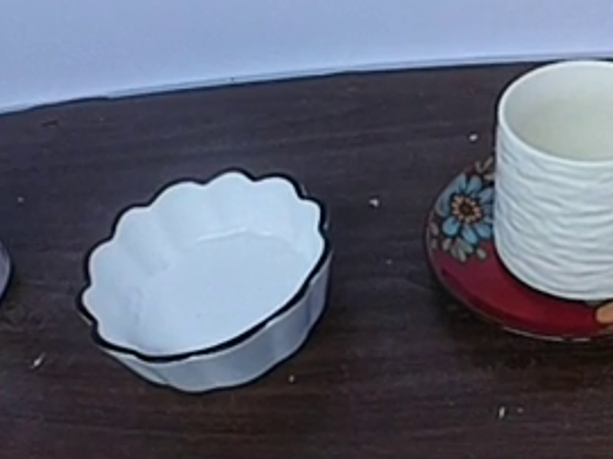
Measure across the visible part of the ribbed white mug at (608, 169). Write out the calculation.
True size ≈ 12.1 cm
Edge pixels: (605, 299), (611, 65)
Apparent size = √((611 − 605)² + (299 − 65)²) = 234 px
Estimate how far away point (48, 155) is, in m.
0.571
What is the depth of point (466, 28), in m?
0.594
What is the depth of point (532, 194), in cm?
35.3
